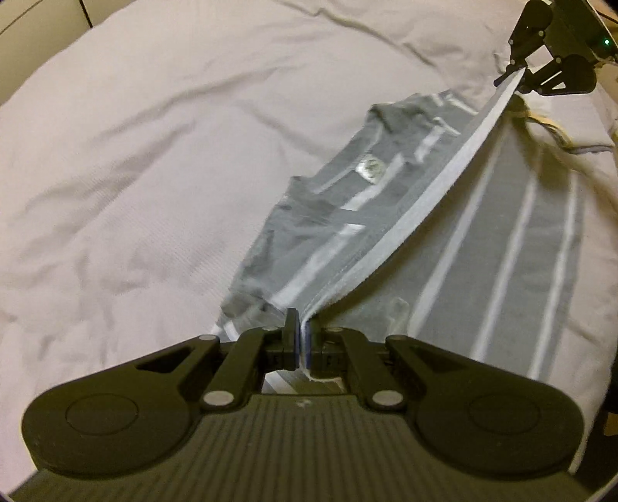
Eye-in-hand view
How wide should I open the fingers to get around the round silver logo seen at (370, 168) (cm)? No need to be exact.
3 centimetres.
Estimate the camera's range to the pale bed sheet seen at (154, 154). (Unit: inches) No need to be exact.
12 inches.
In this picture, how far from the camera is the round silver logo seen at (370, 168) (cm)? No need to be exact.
30 centimetres.
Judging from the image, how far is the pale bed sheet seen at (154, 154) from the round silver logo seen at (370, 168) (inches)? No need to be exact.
10 inches.
